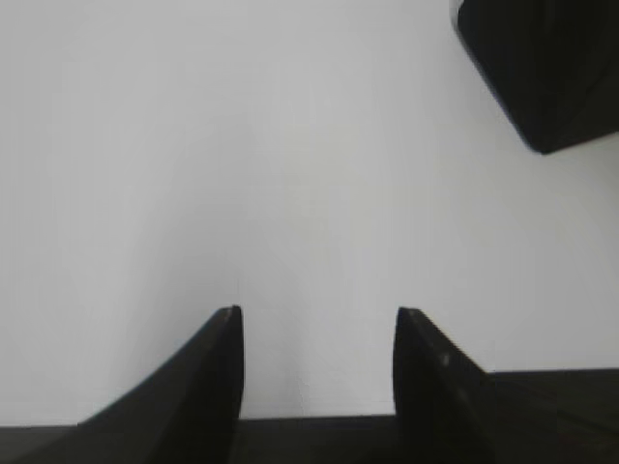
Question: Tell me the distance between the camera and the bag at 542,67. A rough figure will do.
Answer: 35 cm

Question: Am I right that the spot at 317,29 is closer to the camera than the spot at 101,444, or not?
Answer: no

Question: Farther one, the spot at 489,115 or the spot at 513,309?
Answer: the spot at 489,115

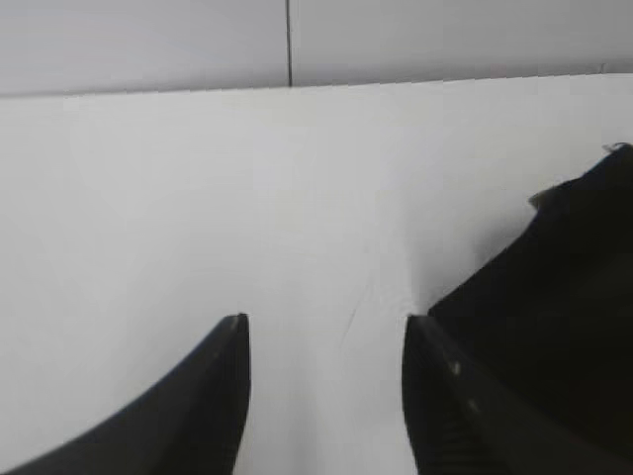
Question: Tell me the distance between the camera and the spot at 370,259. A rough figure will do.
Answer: 36 cm

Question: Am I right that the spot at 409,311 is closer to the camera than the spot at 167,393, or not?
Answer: no

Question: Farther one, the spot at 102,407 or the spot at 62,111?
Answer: the spot at 62,111

